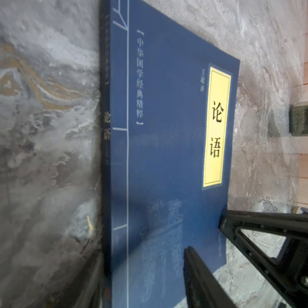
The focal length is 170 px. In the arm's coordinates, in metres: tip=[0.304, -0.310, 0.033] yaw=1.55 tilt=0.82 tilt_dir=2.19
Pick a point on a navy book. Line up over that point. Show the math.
Navy book: pixel (163, 149)
Spot straight below the gripper: (137, 250)
Error right in the image ≈ 0.019 m
Error up in the image ≈ 0.055 m
Image right, in the arm's axes = (cos(yaw), sin(yaw)) = (cos(1.55), sin(1.55)) = (0.021, 1.000)
Image up, in the arm's axes = (-sin(yaw), cos(yaw)) = (-1.000, 0.021)
Move = error right × image right + error up × image up = 0.019 × (0.021, 1.000) + 0.055 × (-1.000, 0.021) = (-0.055, 0.020) m
Goal = tip + move = (0.304, -0.310) + (-0.055, 0.020) = (0.249, -0.290) m
Length of the move = √((-0.055)² + 0.020²) = 0.059 m
Lined up already (within 0.02 m)? 0.059 ≥ 0.02, so no
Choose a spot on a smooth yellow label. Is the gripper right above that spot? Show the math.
Smooth yellow label: pixel (216, 127)
Spot straight below the gripper: (137, 250)
Error right in the image ≈ 0.082 m
Error up in the image ≈ 0.074 m
Image right, in the arm's axes = (cos(yaw), sin(yaw)) = (cos(1.55), sin(1.55)) = (0.021, 1.000)
Image up, in the arm's axes = (-sin(yaw), cos(yaw)) = (-1.000, 0.021)
Move = error right × image right + error up × image up = 0.082 × (0.021, 1.000) + 0.074 × (-1.000, 0.021) = (-0.072, 0.084) m
Goal = tip + move = (0.304, -0.310) + (-0.072, 0.084) = (0.232, -0.226) m
Length of the move = √((-0.072)² + 0.084²) = 0.111 m
Lined up (within 0.02 m)? 0.111 ≥ 0.02, so no
